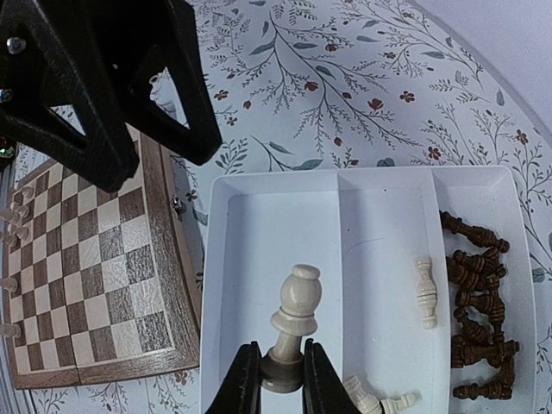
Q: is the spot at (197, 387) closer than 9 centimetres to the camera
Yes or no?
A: No
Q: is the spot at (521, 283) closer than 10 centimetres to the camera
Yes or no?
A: No
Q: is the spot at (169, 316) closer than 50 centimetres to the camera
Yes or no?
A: Yes
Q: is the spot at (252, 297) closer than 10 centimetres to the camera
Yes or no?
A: No
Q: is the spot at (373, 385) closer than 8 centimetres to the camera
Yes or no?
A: No
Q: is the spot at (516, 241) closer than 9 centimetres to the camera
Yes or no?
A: No
